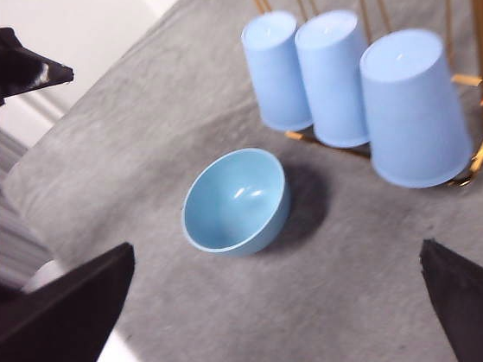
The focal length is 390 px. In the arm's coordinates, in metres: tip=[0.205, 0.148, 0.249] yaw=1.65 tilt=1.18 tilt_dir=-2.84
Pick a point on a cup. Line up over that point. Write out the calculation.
Cup: pixel (421, 143)
Going straight down, the gripper lands: below the image
Offset right in the image ≈ 0.050 m
Offset up in the image ≈ 0.150 m
Image right, in the arm's axes = (cos(yaw), sin(yaw)) = (cos(1.65), sin(1.65)) = (-0.079, 0.997)
Image up, in the arm's axes = (-sin(yaw), cos(yaw)) = (-0.997, -0.079)
Move = offset right × image right + offset up × image up = 0.050 × (-0.079, 0.997) + 0.150 × (-0.997, -0.079) = (-0.153, 0.038) m
New position = tip + move = (0.205, 0.148) + (-0.153, 0.038) = (0.052, 0.186) m
Length of the move = √((-0.153)² + 0.038²) = 0.158 m
Lined up already (within 0.02 m)? 0.158 ≥ 0.02, so no
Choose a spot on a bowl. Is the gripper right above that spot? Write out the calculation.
Bowl: pixel (237, 202)
Going straight down, the gripper lands: below the image
Offset right in the image ≈ -0.155 m
Offset up in the image ≈ 0.205 m
Image right, in the arm's axes = (cos(yaw), sin(yaw)) = (cos(1.65), sin(1.65)) = (-0.079, 0.997)
Image up, in the arm's axes = (-sin(yaw), cos(yaw)) = (-0.997, -0.079)
Move = offset right × image right + offset up × image up = -0.155 × (-0.079, 0.997) + 0.205 × (-0.997, -0.079) = (-0.192, -0.171) m
New position = tip + move = (0.205, 0.148) + (-0.192, -0.171) = (0.013, -0.023) m
Length of the move = √((-0.192)² + (-0.171)²) = 0.257 m
Lined up (within 0.02 m)? 0.257 ≥ 0.02, so no
